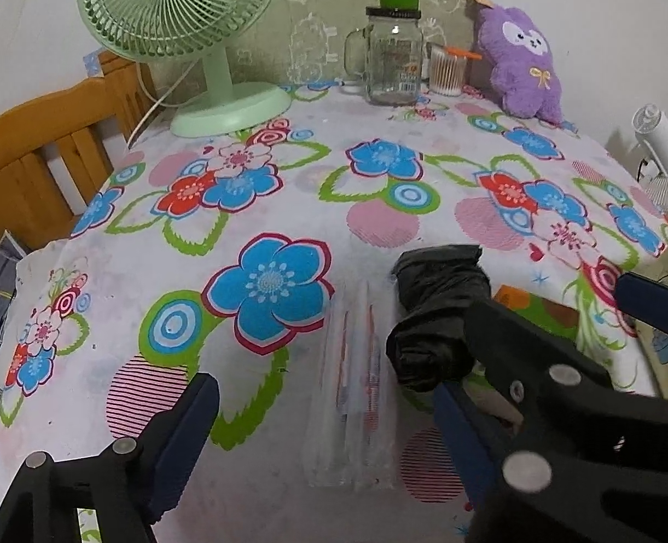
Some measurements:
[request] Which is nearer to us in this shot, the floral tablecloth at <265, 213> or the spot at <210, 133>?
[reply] floral tablecloth at <265, 213>
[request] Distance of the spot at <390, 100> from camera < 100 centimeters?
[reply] yes
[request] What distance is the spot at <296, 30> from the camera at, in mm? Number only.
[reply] 435
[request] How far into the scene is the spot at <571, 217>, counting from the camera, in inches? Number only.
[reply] 10.0
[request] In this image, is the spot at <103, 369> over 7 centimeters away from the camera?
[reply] yes
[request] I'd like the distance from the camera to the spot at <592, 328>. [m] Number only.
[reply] 0.176
